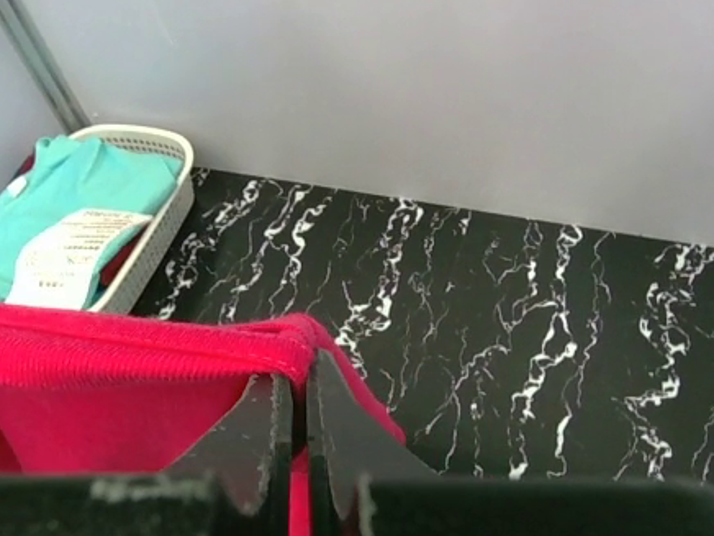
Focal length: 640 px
pixel 117,463 depth from viewpoint: 20.2 cm.
pixel 477,451 depth from viewpoint: 68.4 cm.
pixel 13,53 depth: 85.9 cm.
d(pixel 600,299, pixel 479,186): 20.5 cm.
viewer distance to pixel 329,123: 83.9 cm.
camera depth of pixel 479,186: 84.8 cm.
